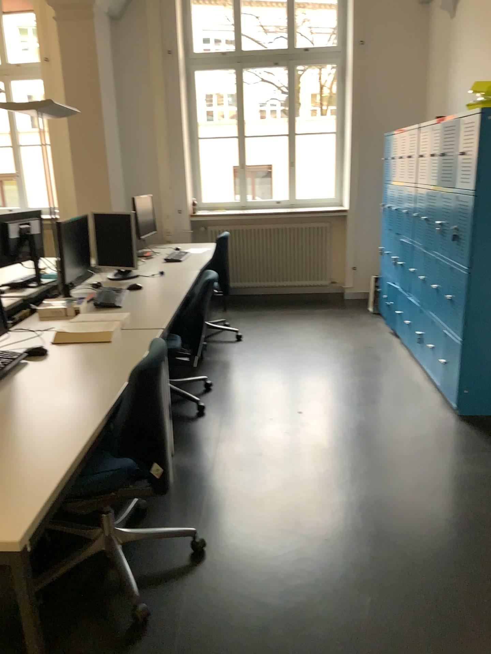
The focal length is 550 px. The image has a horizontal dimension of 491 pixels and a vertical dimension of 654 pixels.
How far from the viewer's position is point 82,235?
3918 millimetres

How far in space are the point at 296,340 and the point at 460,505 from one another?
8.31 feet

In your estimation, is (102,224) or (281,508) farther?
(102,224)

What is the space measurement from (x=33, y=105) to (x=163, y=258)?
1.64 m

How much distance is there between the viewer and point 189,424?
3254 millimetres

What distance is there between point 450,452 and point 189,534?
1466 mm

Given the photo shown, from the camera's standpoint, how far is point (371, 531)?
7.46ft

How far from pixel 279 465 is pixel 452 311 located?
134 centimetres

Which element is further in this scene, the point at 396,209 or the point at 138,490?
the point at 396,209

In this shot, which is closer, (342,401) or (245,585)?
(245,585)

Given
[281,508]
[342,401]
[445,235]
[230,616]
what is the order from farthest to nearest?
[342,401], [445,235], [281,508], [230,616]

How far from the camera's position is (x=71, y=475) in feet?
6.03

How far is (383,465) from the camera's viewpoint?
2775mm

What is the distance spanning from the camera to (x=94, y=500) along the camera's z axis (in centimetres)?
199

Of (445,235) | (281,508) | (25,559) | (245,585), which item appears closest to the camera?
(25,559)

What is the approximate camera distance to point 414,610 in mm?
1868

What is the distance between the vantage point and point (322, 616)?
1.87 meters

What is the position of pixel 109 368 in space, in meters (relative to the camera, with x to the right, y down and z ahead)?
(-0.53, 0.19, 2.16)

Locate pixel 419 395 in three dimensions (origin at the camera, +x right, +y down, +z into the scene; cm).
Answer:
(115, 50, 359)

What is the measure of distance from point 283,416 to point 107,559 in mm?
1492

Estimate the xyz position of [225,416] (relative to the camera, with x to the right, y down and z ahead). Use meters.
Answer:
(-0.12, 0.60, 3.36)

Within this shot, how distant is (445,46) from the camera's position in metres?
4.58

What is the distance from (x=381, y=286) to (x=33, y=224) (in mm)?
2891
